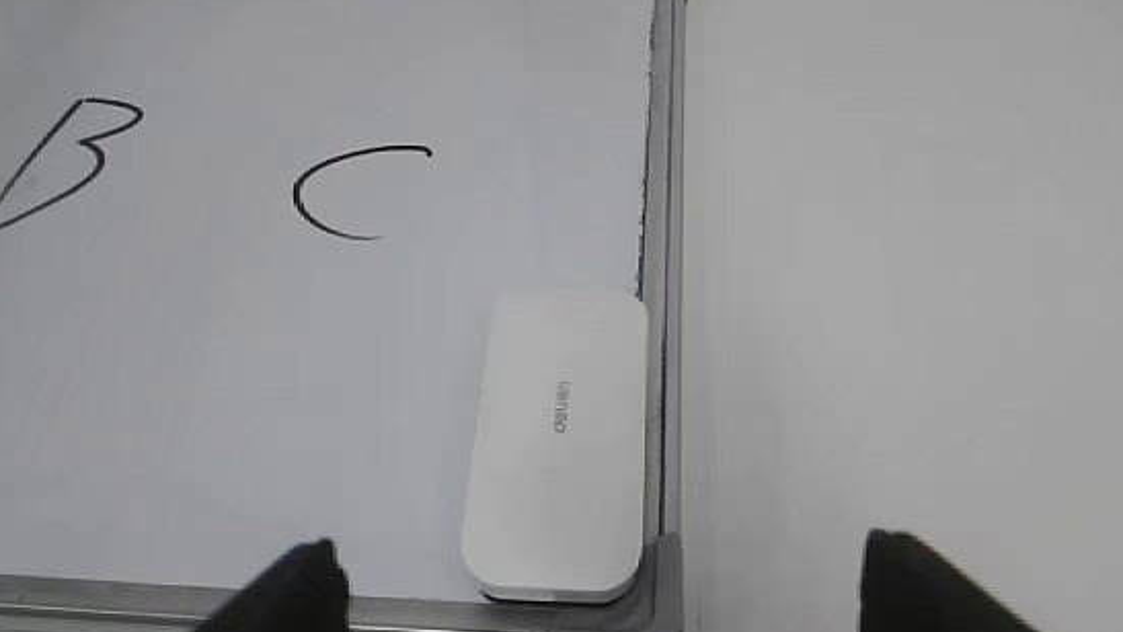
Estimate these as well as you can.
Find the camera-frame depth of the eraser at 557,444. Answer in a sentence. In this image, the depth of the eraser at 557,444 is roughly 35.4 cm.
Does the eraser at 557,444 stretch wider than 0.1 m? nope
